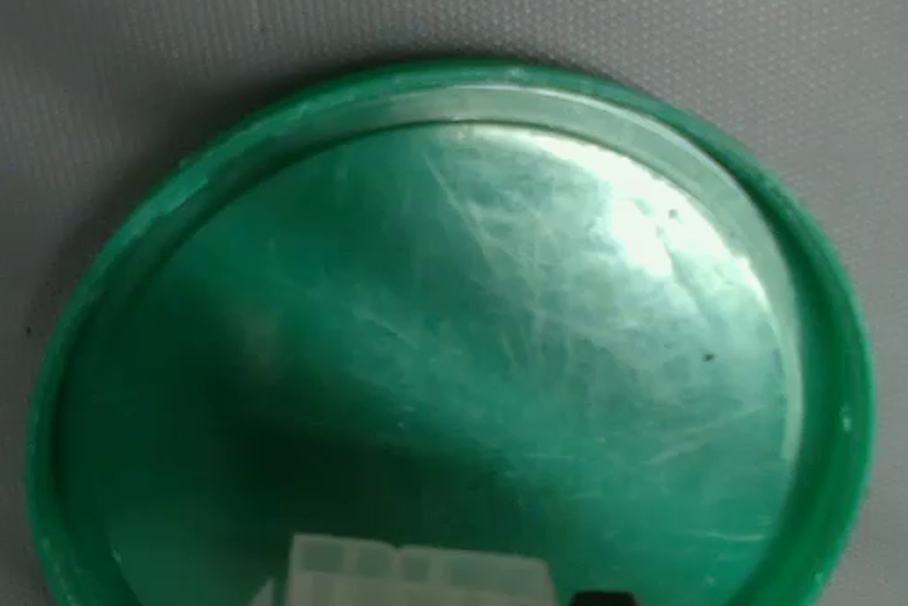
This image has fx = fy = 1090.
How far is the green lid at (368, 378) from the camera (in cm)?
13.7
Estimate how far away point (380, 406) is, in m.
0.141
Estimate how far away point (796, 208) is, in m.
0.130
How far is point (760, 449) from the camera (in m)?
0.146
